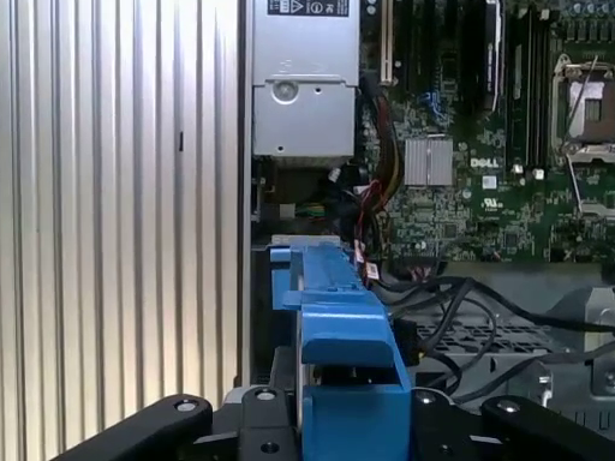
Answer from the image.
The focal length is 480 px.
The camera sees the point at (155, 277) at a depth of 44.7 cm.
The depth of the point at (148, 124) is 44.3 cm.
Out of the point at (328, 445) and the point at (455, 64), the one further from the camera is the point at (455, 64).
